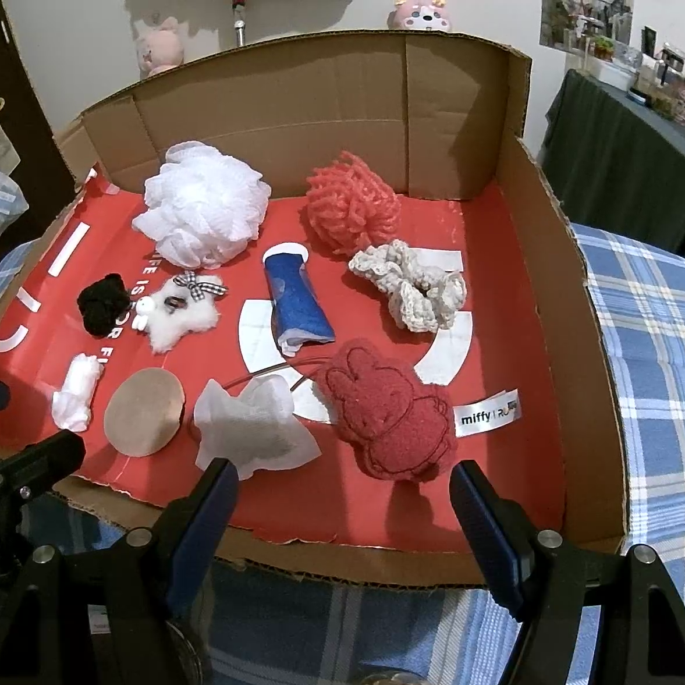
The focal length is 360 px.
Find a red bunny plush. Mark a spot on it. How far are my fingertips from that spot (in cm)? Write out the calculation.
Where the fingertips would meet: pixel (344, 470), depth ≈ 12.9 cm
Red bunny plush: pixel (391, 419), depth ≈ 13.8 cm
Ahead = object depth - fingertip depth = 13.8 - 12.9 = 0.9 cm
Right of the fingertips ≈ 1.8 cm
Down from the fingertips ≈ -1.8 cm
Straight-line distance = √(ahead² + right² + down²) = √(0.9² + 1.8² + (-1.8)²) = 2.7 cm
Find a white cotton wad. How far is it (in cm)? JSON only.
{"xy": [76, 393], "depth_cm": 17.8}
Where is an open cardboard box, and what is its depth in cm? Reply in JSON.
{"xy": [601, 407], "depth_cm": 9.5}
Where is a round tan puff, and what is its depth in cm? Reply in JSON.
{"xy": [144, 412], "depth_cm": 17.4}
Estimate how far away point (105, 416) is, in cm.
17.6
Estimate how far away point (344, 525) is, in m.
0.146
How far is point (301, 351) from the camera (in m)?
0.195
